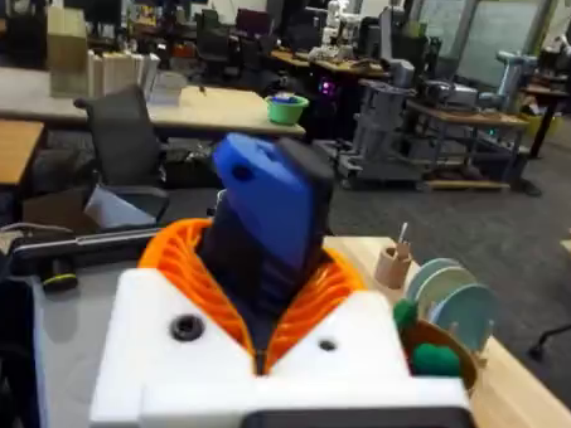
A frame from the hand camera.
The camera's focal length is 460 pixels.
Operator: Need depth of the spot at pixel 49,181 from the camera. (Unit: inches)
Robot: 86.9
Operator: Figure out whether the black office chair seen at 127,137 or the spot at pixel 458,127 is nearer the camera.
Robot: black office chair seen at 127,137
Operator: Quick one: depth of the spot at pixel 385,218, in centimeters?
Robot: 358.6
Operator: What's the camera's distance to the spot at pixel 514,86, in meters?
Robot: 4.591
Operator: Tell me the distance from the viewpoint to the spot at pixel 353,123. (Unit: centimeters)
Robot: 489.2
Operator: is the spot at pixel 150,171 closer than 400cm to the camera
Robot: yep
